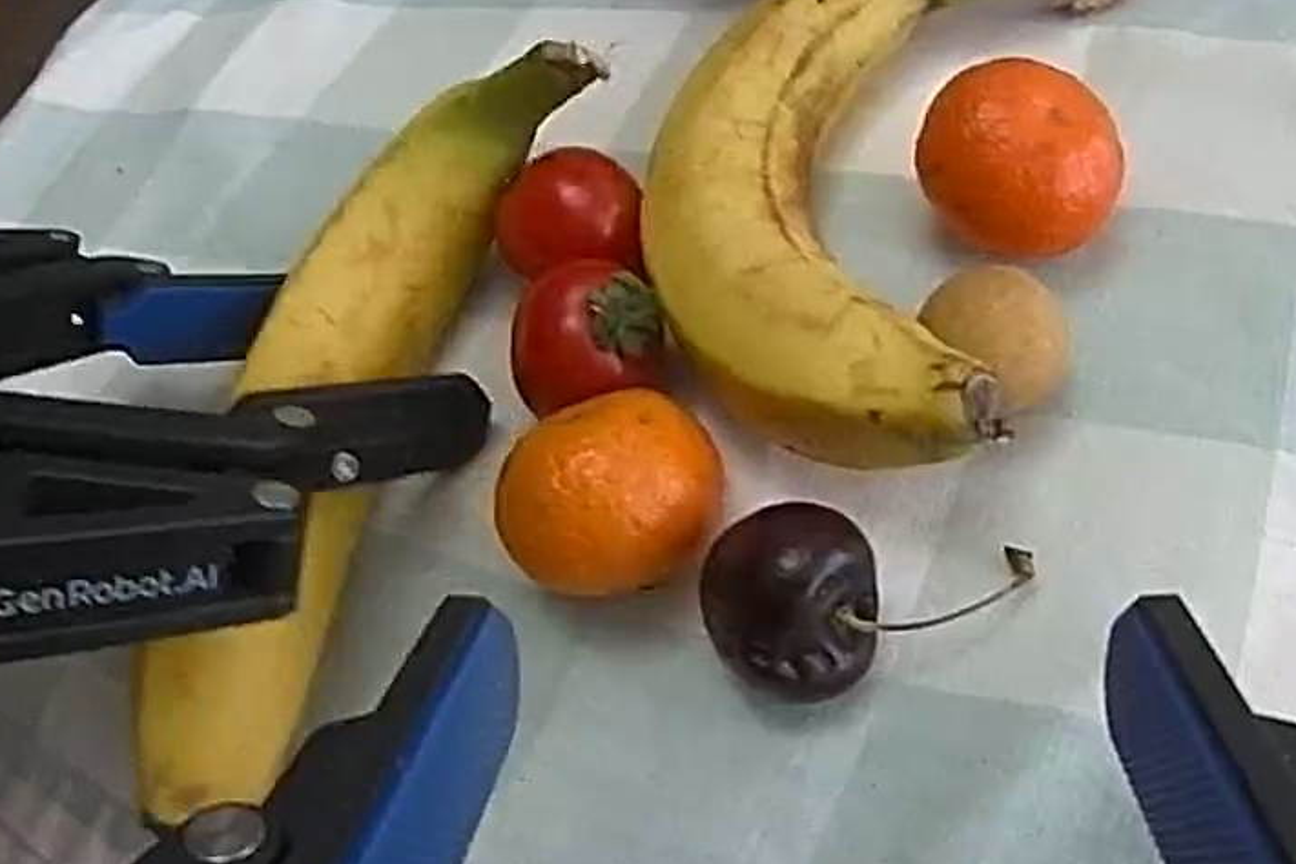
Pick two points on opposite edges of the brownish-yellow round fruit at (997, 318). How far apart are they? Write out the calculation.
Actual size: about 2.6 cm
Edge pixels: (954, 273), (1061, 385)
Size in pixels = sqrt((1061 - 954)^2 + (385 - 273)^2) = 155 px
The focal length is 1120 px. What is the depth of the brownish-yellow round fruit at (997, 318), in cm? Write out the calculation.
Distance = focal length * actual size / size in pixels = 1120 * 2.6 / 155 = 18.8 cm
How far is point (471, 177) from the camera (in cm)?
22.8
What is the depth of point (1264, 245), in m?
0.21
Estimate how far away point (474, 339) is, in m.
0.23
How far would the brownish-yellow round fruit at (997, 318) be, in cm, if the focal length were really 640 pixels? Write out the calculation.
Distance = focal length * actual size / size in pixels = 640 * 2.6 / 155 = 10.7 cm
